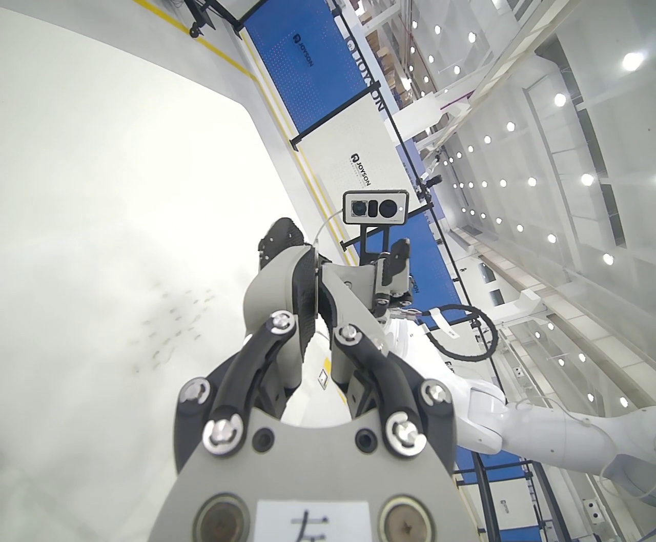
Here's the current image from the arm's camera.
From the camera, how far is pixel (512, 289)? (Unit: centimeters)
Approx. 688.2 centimeters
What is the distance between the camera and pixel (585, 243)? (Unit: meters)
Approx. 6.181 meters
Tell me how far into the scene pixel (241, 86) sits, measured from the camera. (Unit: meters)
Approx. 2.241 meters
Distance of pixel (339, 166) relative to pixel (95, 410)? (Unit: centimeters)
Approx. 294.8 centimeters
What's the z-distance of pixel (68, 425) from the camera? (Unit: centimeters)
Approx. 15.4 centimeters
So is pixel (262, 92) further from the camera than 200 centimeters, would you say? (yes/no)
Yes
